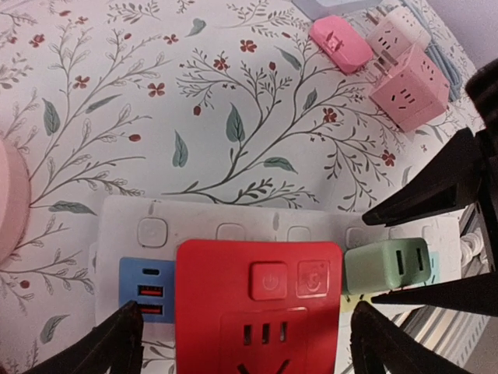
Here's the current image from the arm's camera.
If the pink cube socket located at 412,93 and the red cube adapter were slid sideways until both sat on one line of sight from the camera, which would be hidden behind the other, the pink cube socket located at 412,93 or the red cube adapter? the pink cube socket
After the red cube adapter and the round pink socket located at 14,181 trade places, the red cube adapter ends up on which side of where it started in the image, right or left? left
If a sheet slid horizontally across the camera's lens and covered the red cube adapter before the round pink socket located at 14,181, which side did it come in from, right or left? right
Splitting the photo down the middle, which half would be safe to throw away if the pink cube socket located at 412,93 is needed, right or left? left
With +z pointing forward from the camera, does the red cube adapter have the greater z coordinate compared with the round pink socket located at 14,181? no
